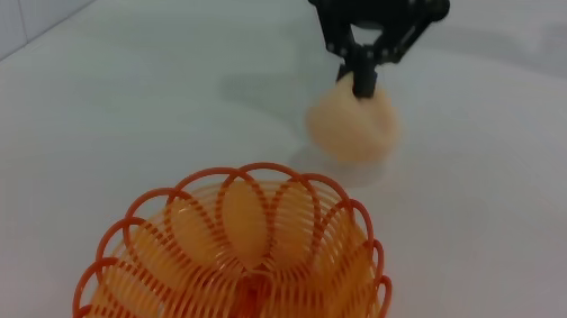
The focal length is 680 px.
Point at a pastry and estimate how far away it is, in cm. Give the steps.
Pixel: (352, 128)
Edges: (326, 94), (387, 155)
Apparent span = √((387 − 326)² + (155 − 94)²) = 86 px
Real span ≈ 5.4 cm
Distance from the camera = focal length × real span ÷ apparent span = 680 × 5.4 ÷ 86 = 42.7 cm
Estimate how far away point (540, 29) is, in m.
0.639
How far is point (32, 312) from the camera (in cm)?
36.0
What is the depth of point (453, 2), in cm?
71.1
